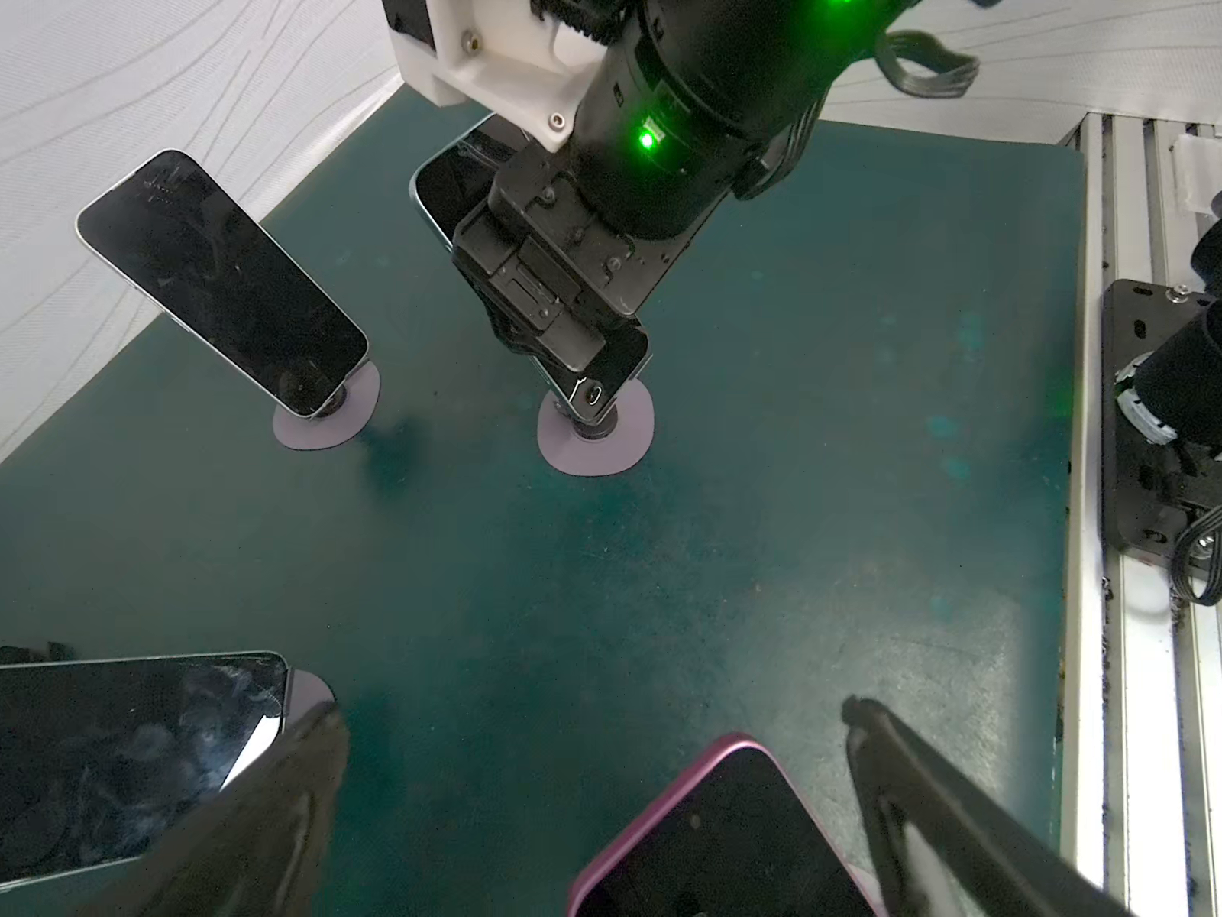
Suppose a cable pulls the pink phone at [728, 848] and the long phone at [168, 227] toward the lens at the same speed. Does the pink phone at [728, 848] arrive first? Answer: yes
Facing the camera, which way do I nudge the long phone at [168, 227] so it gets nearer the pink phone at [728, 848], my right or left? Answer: left
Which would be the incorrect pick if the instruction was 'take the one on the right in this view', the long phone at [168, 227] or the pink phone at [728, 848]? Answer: the long phone
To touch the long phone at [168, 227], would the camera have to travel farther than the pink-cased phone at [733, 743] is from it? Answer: yes
